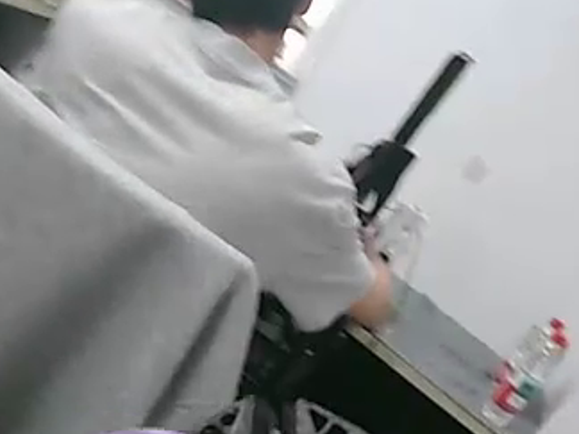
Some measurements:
### What depth would a depth sensor at the camera report for the spot at x=16, y=122, in m?
0.69 m

### the depth at the spot at x=104, y=363, in m?
0.68 m

### Camera-to-spot at x=572, y=263 range, in m?
1.84 m

### How far does the camera sit from the spot at x=545, y=6, in m?
1.85 m

### what is distance of the spot at x=553, y=83 to the camera
Use m.
1.85 m

### Which is the closer of the two, the spot at x=354, y=16 or the spot at x=67, y=229?
the spot at x=67, y=229

